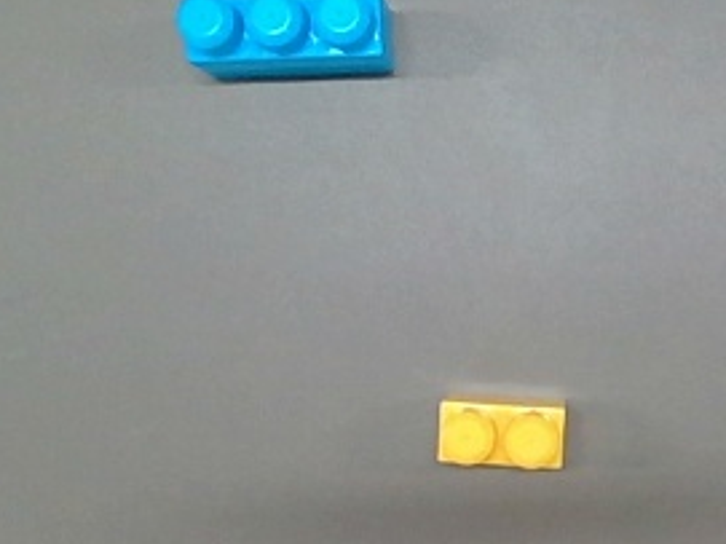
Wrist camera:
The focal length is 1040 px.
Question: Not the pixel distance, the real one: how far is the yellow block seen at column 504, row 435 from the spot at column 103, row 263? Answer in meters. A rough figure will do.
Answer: 0.23 meters

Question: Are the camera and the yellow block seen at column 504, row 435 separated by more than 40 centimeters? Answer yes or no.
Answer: Yes

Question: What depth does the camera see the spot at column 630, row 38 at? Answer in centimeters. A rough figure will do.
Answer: 54 centimeters

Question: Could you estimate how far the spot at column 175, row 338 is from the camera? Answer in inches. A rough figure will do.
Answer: 23 inches

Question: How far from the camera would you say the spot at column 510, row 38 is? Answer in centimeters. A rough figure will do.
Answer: 55 centimeters

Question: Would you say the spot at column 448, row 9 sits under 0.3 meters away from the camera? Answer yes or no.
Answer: No

